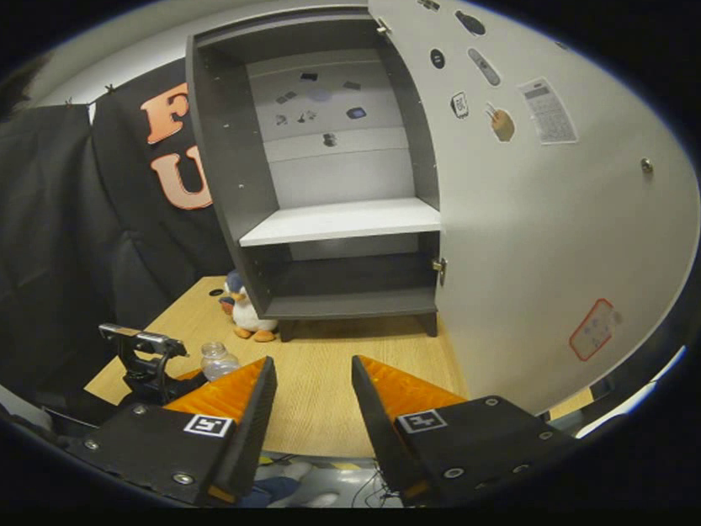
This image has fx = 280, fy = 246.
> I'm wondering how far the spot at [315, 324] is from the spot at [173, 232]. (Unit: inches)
33.7 inches
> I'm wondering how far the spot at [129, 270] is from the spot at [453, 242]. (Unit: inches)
47.9 inches
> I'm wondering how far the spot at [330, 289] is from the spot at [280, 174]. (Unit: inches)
16.1 inches
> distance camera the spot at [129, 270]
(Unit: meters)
0.870 meters
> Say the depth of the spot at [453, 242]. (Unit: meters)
0.412 meters
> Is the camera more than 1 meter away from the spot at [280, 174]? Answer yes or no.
no
